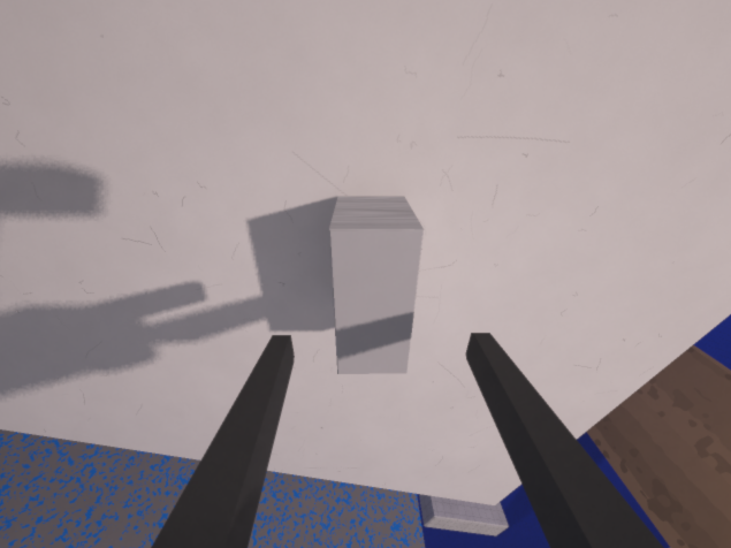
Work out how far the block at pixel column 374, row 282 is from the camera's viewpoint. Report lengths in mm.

About 126 mm.

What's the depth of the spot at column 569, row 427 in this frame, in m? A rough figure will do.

About 0.28 m.

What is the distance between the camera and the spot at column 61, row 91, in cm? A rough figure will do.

About 14 cm.

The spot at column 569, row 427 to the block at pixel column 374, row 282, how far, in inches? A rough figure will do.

About 12 in.

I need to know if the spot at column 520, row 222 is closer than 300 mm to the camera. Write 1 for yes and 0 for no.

1

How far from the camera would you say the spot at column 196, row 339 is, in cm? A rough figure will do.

About 21 cm.

